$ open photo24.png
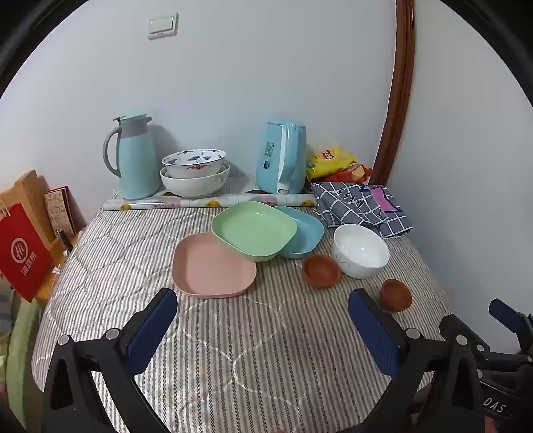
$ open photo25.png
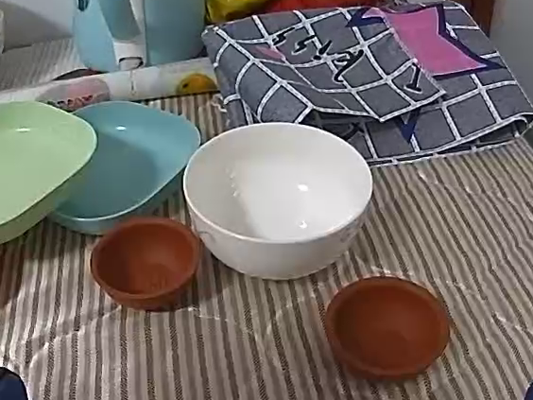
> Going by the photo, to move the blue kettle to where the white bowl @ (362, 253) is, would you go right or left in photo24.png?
Right
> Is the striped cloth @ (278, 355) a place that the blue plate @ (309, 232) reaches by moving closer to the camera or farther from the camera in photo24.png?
Closer
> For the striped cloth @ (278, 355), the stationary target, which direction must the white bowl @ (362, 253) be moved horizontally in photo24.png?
Left
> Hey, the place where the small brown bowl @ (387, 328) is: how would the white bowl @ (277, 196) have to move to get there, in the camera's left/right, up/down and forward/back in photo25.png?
Right 6.7 centimetres, then down 8.2 centimetres, then back 7.3 centimetres
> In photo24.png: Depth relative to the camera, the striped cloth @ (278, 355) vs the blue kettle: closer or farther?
Closer
